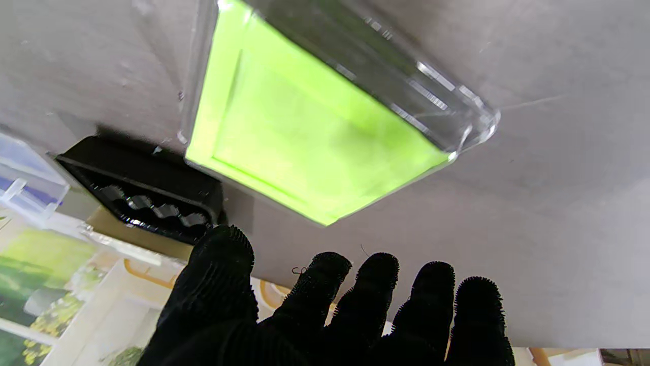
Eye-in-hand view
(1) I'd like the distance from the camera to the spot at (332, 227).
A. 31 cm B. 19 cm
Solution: A
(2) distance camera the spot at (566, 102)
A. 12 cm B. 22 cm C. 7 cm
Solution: A
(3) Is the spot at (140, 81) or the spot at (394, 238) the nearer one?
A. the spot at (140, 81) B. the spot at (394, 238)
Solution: A
